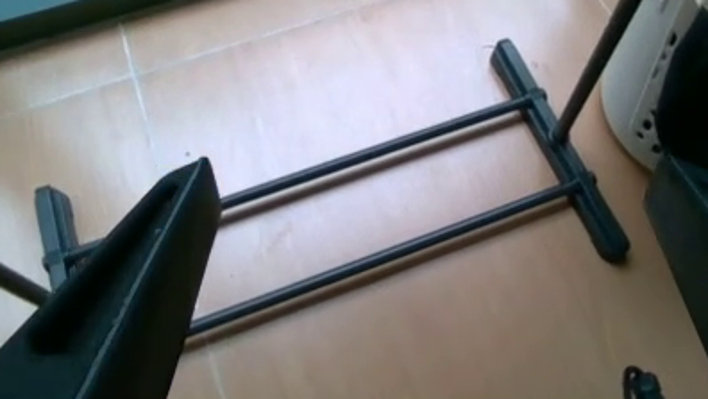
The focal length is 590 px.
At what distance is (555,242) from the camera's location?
0.90 meters

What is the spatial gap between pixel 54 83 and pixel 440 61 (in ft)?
2.31

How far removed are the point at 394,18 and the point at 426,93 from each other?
190mm

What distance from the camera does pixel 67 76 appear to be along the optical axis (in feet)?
3.60

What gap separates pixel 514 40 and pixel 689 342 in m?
0.61

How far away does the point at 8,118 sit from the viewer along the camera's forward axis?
3.482 ft

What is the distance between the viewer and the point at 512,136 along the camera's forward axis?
0.98m

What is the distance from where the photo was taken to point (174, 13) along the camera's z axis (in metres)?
1.16

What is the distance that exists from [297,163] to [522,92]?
1.320 feet

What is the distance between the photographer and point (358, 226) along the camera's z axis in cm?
92.5

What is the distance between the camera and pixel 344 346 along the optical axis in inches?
33.07

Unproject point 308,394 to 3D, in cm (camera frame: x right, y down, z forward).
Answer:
(-6.2, 27.0, 81.0)

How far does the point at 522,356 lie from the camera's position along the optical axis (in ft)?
2.68

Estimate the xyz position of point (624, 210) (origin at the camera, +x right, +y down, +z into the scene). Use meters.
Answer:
(0.437, 0.017, 0.911)

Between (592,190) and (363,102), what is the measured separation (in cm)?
41.7

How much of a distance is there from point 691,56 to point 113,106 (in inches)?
36.19

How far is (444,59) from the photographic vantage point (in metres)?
1.07

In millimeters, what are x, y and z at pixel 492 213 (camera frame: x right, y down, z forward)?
(218, 22, 904)
